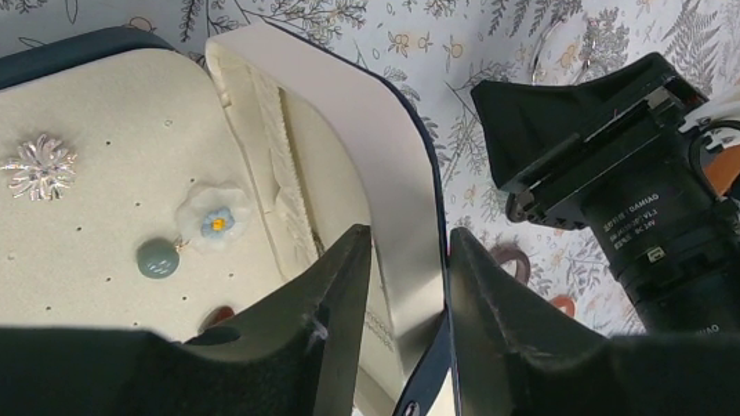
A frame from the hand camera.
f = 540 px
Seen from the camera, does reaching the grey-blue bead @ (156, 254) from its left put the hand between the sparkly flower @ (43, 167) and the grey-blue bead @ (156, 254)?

yes

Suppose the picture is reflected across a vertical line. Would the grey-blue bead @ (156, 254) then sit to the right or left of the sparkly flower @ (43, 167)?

left

